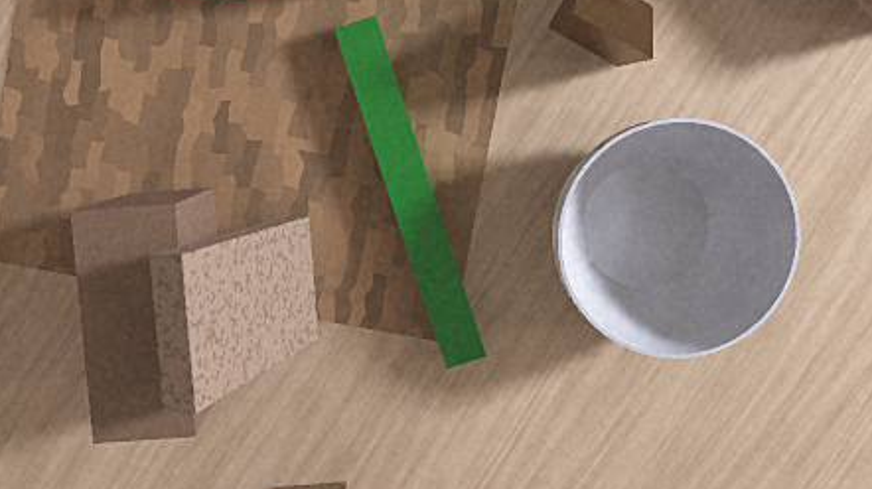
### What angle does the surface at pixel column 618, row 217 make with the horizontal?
0 deg

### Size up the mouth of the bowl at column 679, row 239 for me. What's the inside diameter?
11.3 cm

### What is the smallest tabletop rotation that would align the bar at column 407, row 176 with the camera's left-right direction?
72 deg

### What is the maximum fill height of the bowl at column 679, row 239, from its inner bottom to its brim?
5.4 cm

